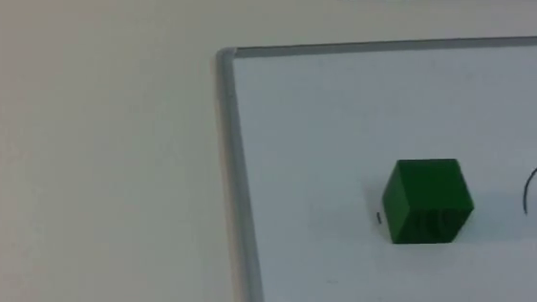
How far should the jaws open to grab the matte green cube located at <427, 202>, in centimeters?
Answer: Roughly 7.1 centimetres.
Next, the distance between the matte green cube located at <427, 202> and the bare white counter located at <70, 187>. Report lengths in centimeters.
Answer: I'd say 29.0 centimetres.
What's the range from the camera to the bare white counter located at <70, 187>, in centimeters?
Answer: About 50.0 centimetres.
